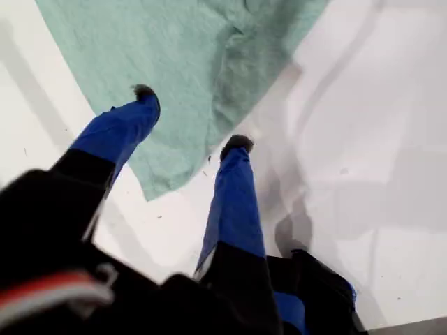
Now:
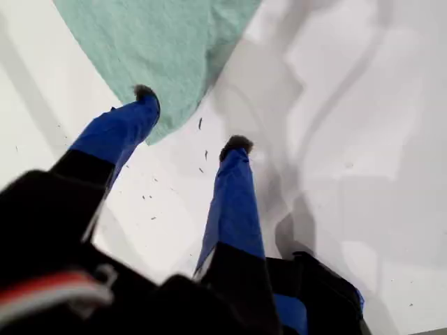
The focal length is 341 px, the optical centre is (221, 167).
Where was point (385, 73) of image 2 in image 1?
[379, 88]
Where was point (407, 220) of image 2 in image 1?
[397, 222]
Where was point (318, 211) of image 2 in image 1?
[315, 213]
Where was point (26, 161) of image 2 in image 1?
[35, 163]
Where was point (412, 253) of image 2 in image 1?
[401, 252]
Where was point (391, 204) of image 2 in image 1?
[383, 208]
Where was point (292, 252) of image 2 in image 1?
[290, 250]
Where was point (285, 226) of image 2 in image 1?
[284, 226]
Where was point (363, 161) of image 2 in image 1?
[357, 168]
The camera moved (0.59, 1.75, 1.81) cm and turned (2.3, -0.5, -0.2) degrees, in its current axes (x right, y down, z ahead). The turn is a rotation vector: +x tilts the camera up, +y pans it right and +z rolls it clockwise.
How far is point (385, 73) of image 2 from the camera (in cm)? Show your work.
Same point in image 1: (379, 88)
Lens distortion: small
Corrected for the turn = (379, 88) rotated by (-2.3, 0.5, 0.2) degrees = (382, 103)
Parallax in y = 103 - 73 = 30 px
Pixels from centre = 103 - 167 = -64 px
Depth = (focal length × move down - pixels from centre × move ahead) / parallax = (341 × 1.75 - (-64) × 1.81) / 30 = (596.75 - (-115.84)) / 30 = 712.59 / 30 = 23.8 cm
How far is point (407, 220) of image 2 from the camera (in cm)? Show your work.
Same point in image 1: (397, 222)
Lens distortion: small
Corrected for the turn = (397, 222) rotated by (-2.3, 0.5, 0.2) degrees = (402, 237)
Parallax in y = 237 - 220 = 17 px
Pixels from centre = 237 - 167 = 70 px
Depth = (focal length × move down - pixels from centre × move ahead) / parallax = (341 × 1.75 - 70 × 1.81) / 17 = (596.75 - 126.7) / 17 = 470.05 / 17 = 27.7 cm
